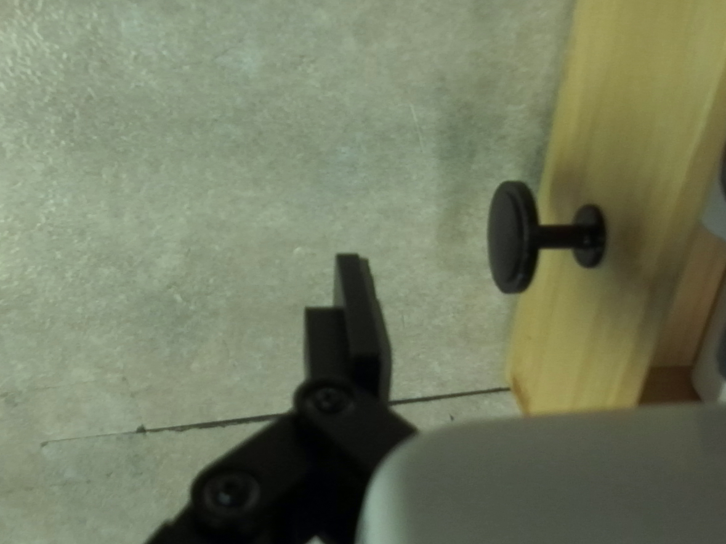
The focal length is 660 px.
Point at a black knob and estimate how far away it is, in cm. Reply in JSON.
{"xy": [517, 236], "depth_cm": 17.1}
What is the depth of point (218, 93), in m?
0.195
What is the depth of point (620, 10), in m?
0.160
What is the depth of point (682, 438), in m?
0.077
